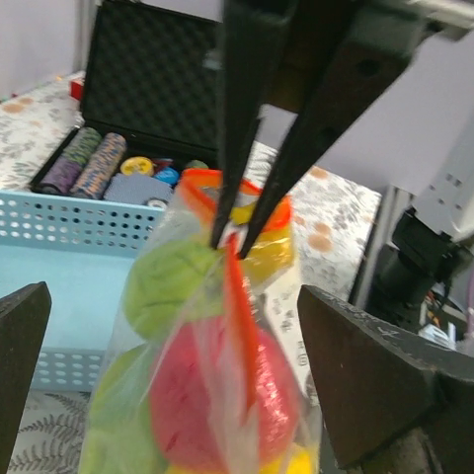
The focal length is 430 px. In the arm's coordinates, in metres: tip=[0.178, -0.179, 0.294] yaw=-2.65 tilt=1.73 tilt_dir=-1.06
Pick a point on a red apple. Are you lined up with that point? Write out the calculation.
Red apple: pixel (180, 394)
Going straight down, the gripper lands at: (150, 389)
Gap right in the picture ≈ 0.013 m
Gap up in the picture ≈ -0.006 m
Picture right, in the arm's axes = (cos(yaw), sin(yaw)) = (cos(-2.65), sin(-2.65)) = (-0.882, -0.472)
Picture up, in the arm's axes = (-sin(yaw), cos(yaw)) = (0.472, -0.882)
Move = gap right · picture right + gap up · picture up = 0.013 · (-0.882, -0.472) + (-0.006) · (0.472, -0.882) = (-0.014, -0.001) m
Goal = tip + move = (0.178, -0.179) + (-0.014, -0.001) = (0.164, -0.180) m
Distance to move = √((-0.014)² + (-0.001)²) = 0.014 m
Lined up (within 0.02 m)? 0.014 < 0.02, so yes
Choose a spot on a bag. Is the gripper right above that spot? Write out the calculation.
Bag: pixel (202, 409)
Going straight down, the gripper lands at: (150, 389)
Gap right in the picture ≈ 0.022 m
Gap up in the picture ≈ -0.014 m
Picture right, in the arm's axes = (cos(yaw), sin(yaw)) = (cos(-2.65), sin(-2.65)) = (-0.882, -0.472)
Picture up, in the arm's axes = (-sin(yaw), cos(yaw)) = (0.472, -0.882)
Move = gap right · picture right + gap up · picture up = 0.022 · (-0.882, -0.472) + (-0.014) · (0.472, -0.882) = (-0.026, 0.002) m
Goal = tip + move = (0.178, -0.179) + (-0.026, 0.002) = (0.152, -0.177) m
Distance to move = √((-0.026)² + 0.002²) = 0.026 m
Lined up (within 0.02 m)? 0.026 ≥ 0.02, so no
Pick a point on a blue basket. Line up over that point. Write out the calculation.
Blue basket: pixel (14, 239)
Going straight down, the gripper lands at: (150, 389)
Gap right in the picture ≈ -0.163 m
Gap up in the picture ≈ 0.304 m
Picture right, in the arm's axes = (cos(yaw), sin(yaw)) = (cos(-2.65), sin(-2.65)) = (-0.882, -0.472)
Picture up, in the arm's axes = (-sin(yaw), cos(yaw)) = (0.472, -0.882)
Move = gap right · picture right + gap up · picture up = -0.163 · (-0.882, -0.472) + 0.304 · (0.472, -0.882) = (0.287, -0.191) m
Goal = tip + move = (0.178, -0.179) + (0.287, -0.191) = (0.465, -0.370) m
Distance to move = √(0.287² + (-0.191)²) = 0.345 m
Lined up already (within 0.02 m)? 0.345 ≥ 0.02, so no
